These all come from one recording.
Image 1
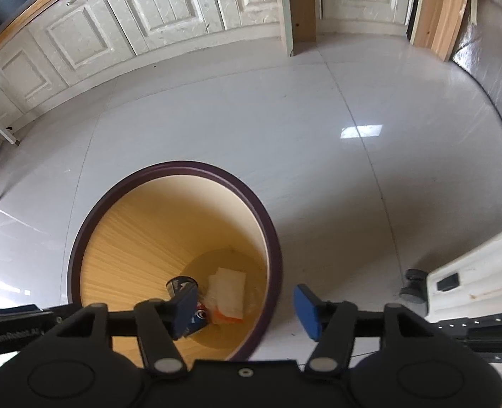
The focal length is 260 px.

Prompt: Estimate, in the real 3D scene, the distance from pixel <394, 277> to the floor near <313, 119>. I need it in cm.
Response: That's roughly 40.5 cm.

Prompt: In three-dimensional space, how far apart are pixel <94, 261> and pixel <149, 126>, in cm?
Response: Estimated: 52.2 cm.

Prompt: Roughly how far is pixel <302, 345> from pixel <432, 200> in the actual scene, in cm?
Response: Around 40.6 cm, point to point.

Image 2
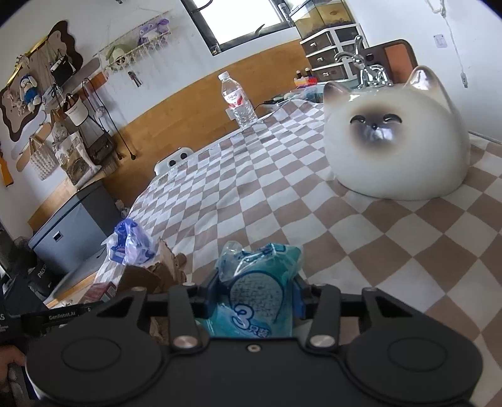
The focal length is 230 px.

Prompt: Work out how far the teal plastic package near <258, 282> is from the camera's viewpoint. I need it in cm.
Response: Depth: 11.8 cm.

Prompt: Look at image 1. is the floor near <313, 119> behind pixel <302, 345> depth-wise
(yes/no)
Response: yes

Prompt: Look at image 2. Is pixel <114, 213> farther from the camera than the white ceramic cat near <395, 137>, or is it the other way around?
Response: Pixel <114, 213> is the farther one.

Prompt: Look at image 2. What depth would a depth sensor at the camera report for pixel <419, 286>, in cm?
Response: About 12.3 cm from the camera.

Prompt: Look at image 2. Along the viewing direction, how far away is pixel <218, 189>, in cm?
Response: Around 43.0 cm.

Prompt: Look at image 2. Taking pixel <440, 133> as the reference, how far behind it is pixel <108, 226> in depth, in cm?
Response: That's about 114.1 cm.

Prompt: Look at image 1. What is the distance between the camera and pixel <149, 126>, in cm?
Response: Depth: 70.7 cm.

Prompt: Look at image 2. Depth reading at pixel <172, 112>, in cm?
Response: Close to 132.9 cm.

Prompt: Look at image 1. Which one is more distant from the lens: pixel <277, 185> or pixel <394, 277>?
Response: The more distant is pixel <277, 185>.

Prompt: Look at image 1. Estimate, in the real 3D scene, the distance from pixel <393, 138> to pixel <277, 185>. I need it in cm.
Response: Roughly 31.5 cm.

